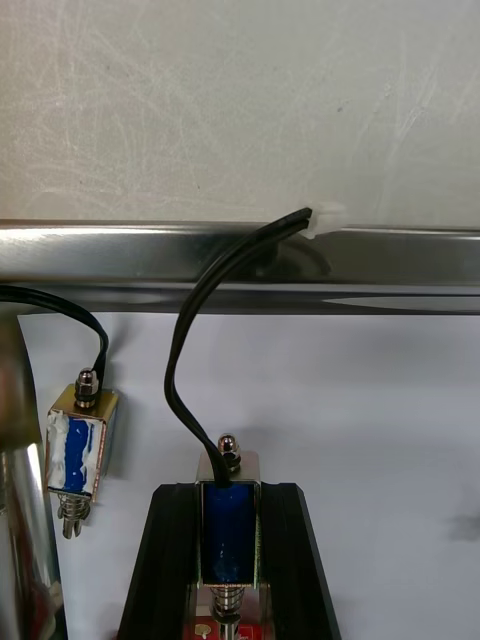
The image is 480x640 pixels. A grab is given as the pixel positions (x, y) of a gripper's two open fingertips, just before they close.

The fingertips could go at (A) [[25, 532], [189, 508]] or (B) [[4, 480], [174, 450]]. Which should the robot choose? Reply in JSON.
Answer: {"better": "B", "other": "misses"}

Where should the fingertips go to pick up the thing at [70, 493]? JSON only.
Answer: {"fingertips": [[20, 410], [151, 436]]}

